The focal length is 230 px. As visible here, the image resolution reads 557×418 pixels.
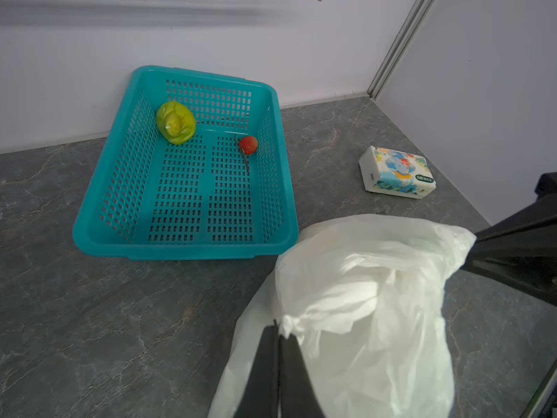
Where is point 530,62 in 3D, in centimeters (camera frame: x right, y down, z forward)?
(53.3, -29.1, 50.7)

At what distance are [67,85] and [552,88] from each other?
0.93 m

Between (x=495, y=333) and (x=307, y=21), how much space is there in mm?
685

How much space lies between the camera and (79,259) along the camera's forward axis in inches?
13.27

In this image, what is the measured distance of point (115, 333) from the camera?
304 mm

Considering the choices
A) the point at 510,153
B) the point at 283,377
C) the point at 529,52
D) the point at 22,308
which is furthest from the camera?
the point at 510,153

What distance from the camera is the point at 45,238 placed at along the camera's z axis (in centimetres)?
34.1

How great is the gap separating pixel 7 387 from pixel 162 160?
345 mm

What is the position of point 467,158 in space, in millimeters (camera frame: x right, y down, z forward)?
(504, -126, 642)

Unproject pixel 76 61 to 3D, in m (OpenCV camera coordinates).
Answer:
(-0.330, -0.225, 0.373)

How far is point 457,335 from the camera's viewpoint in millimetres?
415

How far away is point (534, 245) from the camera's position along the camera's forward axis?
156 mm

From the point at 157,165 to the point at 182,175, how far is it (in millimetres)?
49

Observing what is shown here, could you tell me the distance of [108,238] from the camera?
0.967 ft

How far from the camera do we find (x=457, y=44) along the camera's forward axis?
59.8 cm

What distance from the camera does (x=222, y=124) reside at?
518 millimetres

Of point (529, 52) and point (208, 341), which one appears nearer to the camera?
point (208, 341)

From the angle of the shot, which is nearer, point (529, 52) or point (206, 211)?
point (206, 211)

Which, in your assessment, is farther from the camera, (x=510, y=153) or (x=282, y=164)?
(x=510, y=153)

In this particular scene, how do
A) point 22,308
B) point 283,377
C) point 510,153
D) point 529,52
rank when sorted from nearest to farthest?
point 283,377
point 22,308
point 529,52
point 510,153

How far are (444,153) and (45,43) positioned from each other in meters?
0.89

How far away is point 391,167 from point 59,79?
2.066ft

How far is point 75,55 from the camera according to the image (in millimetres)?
366
